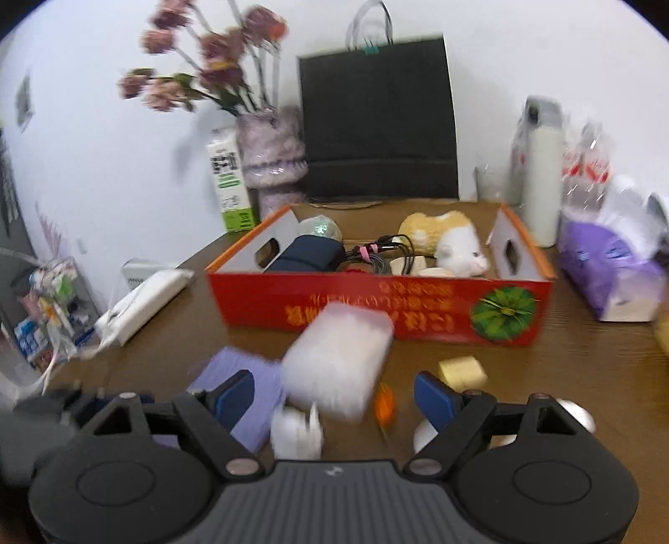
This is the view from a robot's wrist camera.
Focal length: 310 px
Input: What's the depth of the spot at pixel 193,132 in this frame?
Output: 642 mm
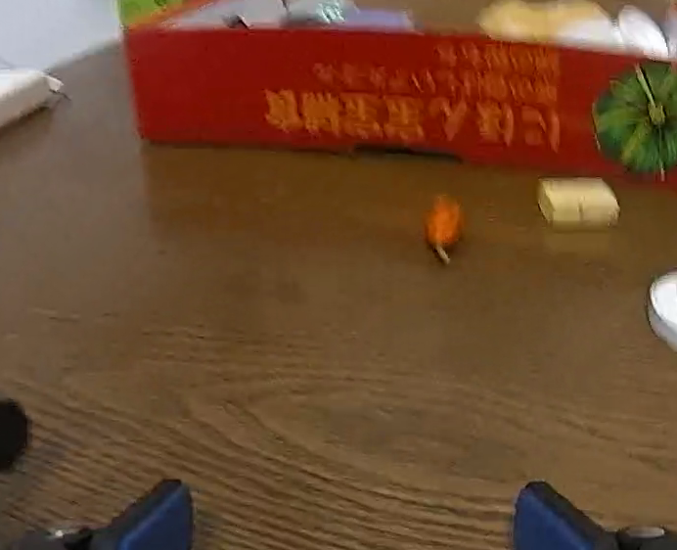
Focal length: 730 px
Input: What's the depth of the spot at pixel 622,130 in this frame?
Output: 328 mm
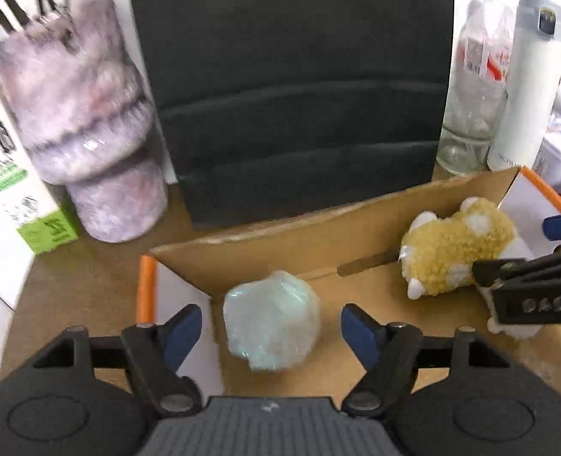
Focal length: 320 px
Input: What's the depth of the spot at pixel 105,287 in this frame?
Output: 269 mm
